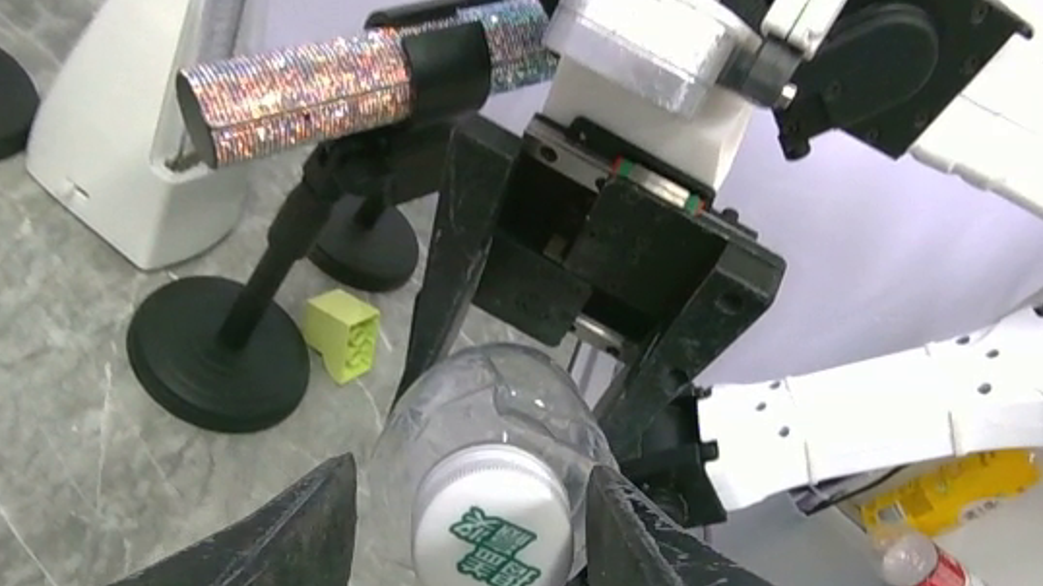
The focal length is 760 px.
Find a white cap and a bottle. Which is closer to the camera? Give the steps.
White cap: pixel (493, 519), depth ≈ 13.0 cm
Bottle: pixel (916, 567), depth ≈ 77.6 cm
Comparison: 13.0 < 77.6
Closer: white cap
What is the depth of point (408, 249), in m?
0.613
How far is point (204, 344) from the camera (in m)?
0.448
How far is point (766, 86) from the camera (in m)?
0.180
